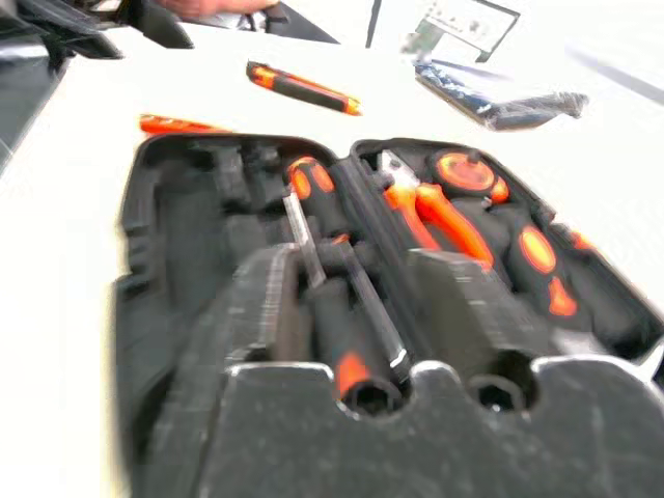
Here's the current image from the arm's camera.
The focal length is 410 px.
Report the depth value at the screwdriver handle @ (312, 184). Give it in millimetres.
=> 277 millimetres
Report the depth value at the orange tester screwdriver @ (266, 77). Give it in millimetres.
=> 436 millimetres
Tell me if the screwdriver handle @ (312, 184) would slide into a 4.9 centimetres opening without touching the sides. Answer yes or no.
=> Yes
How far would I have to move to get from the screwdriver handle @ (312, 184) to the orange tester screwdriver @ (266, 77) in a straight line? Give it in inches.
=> 8.6 inches
